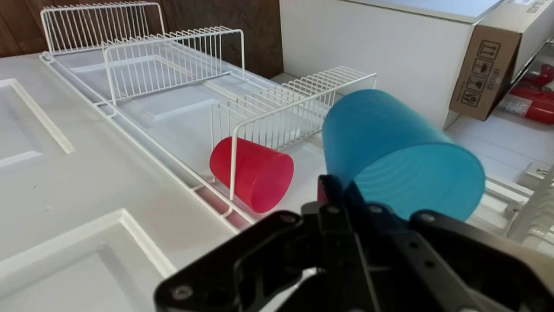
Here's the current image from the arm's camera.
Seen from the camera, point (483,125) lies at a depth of 44.9 in.
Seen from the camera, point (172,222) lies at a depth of 14.4 in.
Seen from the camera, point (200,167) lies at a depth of 18.1 in.
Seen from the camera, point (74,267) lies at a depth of 12.4 in.
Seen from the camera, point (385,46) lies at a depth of 43.0 in.
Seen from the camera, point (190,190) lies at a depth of 15.9 in.
